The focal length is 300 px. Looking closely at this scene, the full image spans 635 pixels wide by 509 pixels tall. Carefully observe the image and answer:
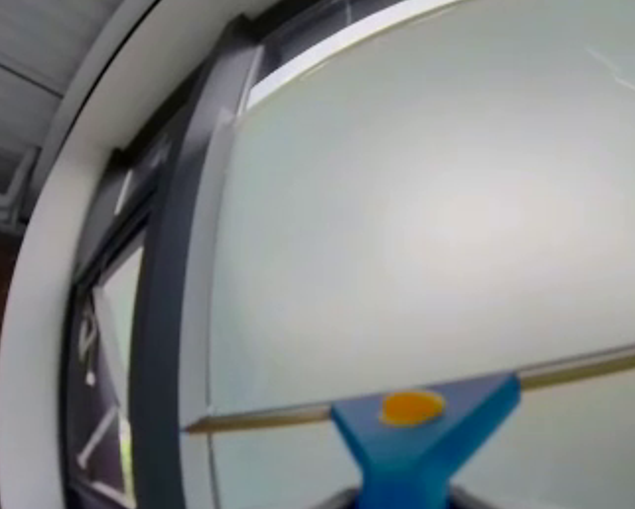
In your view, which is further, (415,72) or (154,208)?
(154,208)

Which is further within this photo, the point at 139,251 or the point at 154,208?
the point at 139,251

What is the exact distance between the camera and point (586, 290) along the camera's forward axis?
211mm

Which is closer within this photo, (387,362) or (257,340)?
(387,362)

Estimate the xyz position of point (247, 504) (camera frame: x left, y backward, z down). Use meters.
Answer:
(0.134, -0.361, 0.367)

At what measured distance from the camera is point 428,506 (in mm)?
61

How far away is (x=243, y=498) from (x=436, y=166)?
1.860 ft

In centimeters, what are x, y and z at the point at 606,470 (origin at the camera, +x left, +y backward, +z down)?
(-24.7, -12.9, 17.4)

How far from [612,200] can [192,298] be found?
0.658 metres

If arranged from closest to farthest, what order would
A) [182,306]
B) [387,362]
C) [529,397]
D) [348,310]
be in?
[529,397]
[387,362]
[348,310]
[182,306]

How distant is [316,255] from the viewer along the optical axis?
45.2 cm

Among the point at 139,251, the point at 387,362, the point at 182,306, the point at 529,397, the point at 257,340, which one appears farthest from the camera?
the point at 139,251

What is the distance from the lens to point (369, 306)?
35.7 centimetres

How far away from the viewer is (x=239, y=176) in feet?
2.322

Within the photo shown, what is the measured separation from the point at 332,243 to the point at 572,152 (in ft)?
1.098

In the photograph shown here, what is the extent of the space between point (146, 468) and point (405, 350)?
429mm

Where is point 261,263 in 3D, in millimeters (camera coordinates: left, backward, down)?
(96, -529, 14)

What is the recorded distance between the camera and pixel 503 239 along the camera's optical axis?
0.287 metres

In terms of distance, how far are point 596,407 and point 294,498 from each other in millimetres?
383

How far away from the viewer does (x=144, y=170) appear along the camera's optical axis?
1.492 meters

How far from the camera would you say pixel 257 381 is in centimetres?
43.2

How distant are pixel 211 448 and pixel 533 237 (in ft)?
1.911

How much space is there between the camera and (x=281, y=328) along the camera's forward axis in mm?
440
